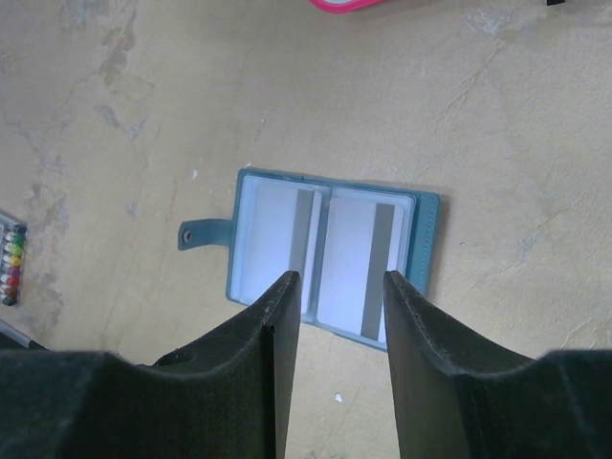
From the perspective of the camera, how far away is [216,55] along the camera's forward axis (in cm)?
34.1

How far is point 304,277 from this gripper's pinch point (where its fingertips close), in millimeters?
142

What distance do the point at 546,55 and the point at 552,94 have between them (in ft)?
0.071

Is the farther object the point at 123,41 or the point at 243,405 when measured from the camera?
the point at 123,41

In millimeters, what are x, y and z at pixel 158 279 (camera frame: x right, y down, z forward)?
(-130, 45, 382)

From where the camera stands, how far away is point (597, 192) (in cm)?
20.6

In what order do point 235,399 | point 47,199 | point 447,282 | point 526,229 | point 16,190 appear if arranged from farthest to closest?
1. point 16,190
2. point 47,199
3. point 447,282
4. point 526,229
5. point 235,399

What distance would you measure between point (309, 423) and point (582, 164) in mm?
248

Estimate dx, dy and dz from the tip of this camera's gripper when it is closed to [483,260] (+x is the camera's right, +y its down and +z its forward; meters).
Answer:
(0.092, 0.001, 0.088)

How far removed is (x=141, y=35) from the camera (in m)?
0.387

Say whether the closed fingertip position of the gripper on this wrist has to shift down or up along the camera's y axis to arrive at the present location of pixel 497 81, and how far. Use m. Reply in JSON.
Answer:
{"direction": "up", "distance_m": 0.103}

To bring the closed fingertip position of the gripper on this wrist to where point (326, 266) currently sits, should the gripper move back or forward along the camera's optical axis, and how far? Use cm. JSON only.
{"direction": "forward", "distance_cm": 13.0}

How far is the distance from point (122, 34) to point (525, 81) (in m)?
0.353

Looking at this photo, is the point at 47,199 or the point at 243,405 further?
the point at 47,199

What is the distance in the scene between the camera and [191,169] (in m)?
0.357

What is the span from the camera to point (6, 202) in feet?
1.676

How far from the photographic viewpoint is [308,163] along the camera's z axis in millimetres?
298

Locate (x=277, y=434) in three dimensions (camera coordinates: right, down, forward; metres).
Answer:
(-0.006, 0.047, 0.096)

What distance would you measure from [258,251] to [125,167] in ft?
0.577

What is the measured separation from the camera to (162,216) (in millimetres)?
377

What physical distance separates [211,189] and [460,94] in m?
0.204

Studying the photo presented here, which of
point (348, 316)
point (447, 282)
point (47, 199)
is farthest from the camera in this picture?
point (47, 199)

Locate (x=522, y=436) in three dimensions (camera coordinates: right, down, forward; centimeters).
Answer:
(2.1, 2.0, 3.8)

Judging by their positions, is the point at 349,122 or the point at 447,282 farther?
the point at 349,122

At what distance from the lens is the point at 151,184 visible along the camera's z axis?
38.3 cm

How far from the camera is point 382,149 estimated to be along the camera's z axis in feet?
0.883

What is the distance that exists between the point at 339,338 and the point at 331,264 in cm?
5.4
